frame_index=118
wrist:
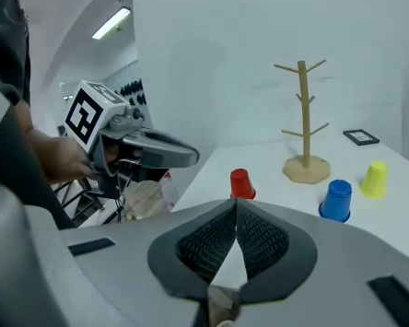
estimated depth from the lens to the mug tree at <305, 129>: 32.3 cm
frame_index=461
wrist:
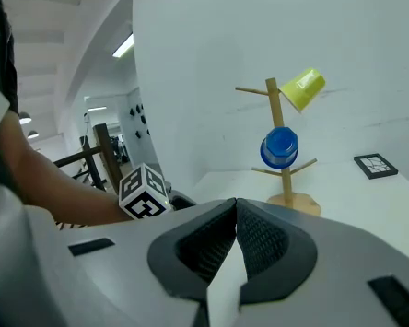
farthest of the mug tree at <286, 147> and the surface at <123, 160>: the surface at <123, 160>
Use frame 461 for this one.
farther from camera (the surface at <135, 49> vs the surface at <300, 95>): the surface at <135, 49>
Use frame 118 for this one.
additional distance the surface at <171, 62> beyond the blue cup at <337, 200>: 43.7 cm
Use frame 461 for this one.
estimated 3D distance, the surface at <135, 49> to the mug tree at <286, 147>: 108.5 cm
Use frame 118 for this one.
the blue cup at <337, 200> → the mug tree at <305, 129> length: 22.3 cm
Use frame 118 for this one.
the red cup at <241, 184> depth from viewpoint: 35.5 cm
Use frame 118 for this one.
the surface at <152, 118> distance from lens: 85.8 cm
